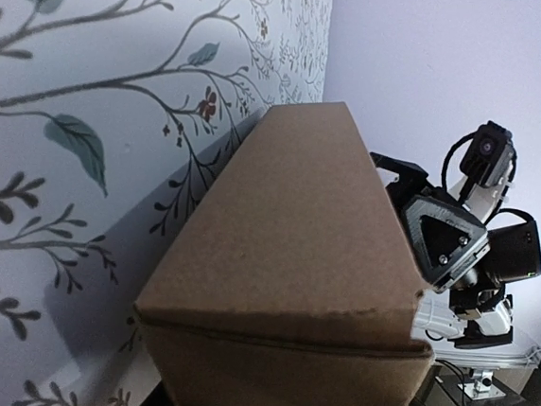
- Am I right that the spot at (x=455, y=215) is closer to the camera than the spot at (x=270, y=207), or not?
= no
- What is the depth value of the spot at (x=172, y=40) (centimeters)? No need to be exact. Number only.
= 9
- From this vantage point, how far off is the spot at (x=391, y=1) (centimeters)? No need to be exact. Number only.
= 58
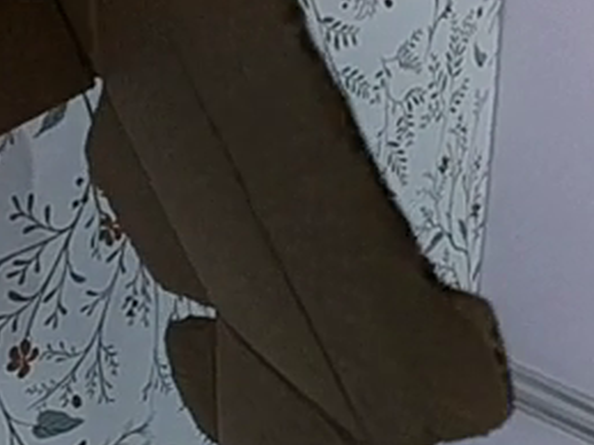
- Am I right that the spot at (x=487, y=129) is closer to the camera than the spot at (x=354, y=65), or not?
= no
- What is the depth value of the spot at (x=90, y=370) (centimeters)? No need to be exact. Number only.
= 40
- From this vantage point, how far off is the spot at (x=537, y=287) (centimeters)? No need to be exact. Number only.
= 71
